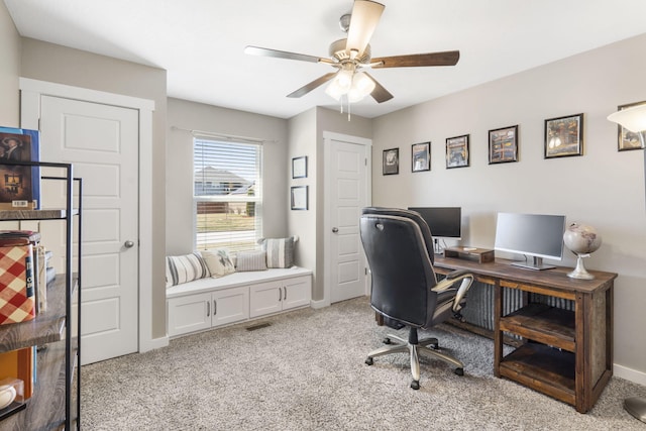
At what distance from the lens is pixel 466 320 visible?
3174 millimetres

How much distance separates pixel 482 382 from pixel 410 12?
8.23ft

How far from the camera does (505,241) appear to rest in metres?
2.74

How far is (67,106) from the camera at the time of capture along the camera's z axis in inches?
94.4

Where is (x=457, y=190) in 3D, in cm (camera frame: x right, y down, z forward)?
(142, -27, 338)

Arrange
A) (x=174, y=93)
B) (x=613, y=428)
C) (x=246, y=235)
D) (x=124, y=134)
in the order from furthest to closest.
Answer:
1. (x=246, y=235)
2. (x=174, y=93)
3. (x=124, y=134)
4. (x=613, y=428)

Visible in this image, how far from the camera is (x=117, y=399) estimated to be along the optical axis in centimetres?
206

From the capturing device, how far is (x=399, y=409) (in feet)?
6.45

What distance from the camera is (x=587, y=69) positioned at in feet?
8.06

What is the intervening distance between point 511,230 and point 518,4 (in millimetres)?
1659

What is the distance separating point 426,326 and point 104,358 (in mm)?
2505

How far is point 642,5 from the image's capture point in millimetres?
1907

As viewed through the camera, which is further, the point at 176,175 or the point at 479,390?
the point at 176,175

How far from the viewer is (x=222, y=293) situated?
3270 mm

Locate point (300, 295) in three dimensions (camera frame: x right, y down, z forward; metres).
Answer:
(-0.27, 0.95, 3.83)

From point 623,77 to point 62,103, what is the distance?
410 centimetres

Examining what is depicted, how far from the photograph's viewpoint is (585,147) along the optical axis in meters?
2.47

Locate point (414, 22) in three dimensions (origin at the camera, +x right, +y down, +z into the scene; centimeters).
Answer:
(59, -125, 208)

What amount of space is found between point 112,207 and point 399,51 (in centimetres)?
258

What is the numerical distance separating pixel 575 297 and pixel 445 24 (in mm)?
1914

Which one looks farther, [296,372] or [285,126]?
[285,126]

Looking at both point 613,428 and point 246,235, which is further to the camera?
point 246,235

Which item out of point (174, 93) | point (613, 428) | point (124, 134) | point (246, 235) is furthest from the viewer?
point (246, 235)
